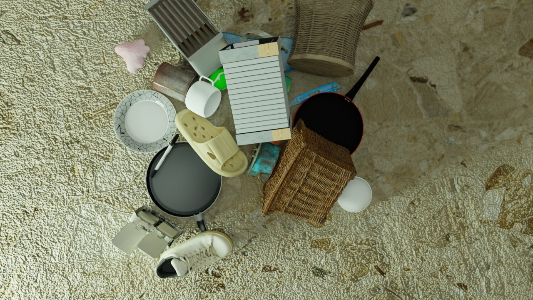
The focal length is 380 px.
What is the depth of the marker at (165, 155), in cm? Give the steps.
Opposite edges: (178, 134), (150, 177)
Physical size across the view ≈ 15.2 cm
Apparent size = √((178 − 150)² + (177 − 134)²) = 51 px
Depth = focal length × physical size ÷ apparent size = 380 × 15.2 ÷ 51 = 113.3 cm
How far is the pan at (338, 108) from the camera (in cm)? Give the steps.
Opposite edges: (378, 56), (334, 143)
Physical size across the view ≈ 29.1 cm
Apparent size = √((378 − 334)² + (143 − 56)²) = 97 px
Depth = focal length × physical size ÷ apparent size = 380 × 29.1 ÷ 97 = 114.0 cm
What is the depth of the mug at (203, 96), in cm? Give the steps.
Opposite edges: (214, 81), (194, 112)
Physical size across the view ≈ 10.7 cm
Apparent size = √((214 − 194)² + (112 − 81)²) = 37 px
Depth = focal length × physical size ÷ apparent size = 380 × 10.7 ÷ 37 = 109.9 cm
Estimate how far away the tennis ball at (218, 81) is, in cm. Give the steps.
Opposite edges: (214, 71), (225, 88)
Physical size across the view ≈ 6.1 cm
Apparent size = √((225 − 214)² + (88 − 71)²) = 20 px
Depth = focal length × physical size ÷ apparent size = 380 × 6.1 ÷ 20 = 115.9 cm
